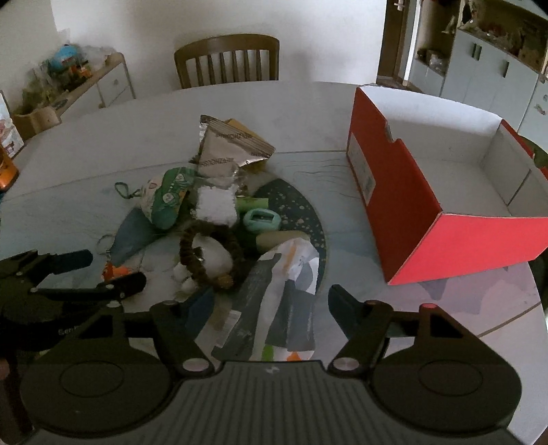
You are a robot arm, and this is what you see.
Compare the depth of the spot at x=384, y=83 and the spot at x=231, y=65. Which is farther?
the spot at x=384, y=83
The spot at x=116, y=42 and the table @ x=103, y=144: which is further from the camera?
the spot at x=116, y=42
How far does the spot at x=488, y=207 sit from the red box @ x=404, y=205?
about 0.232 metres
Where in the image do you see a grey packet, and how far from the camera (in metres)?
x=274, y=301, 0.159 metres
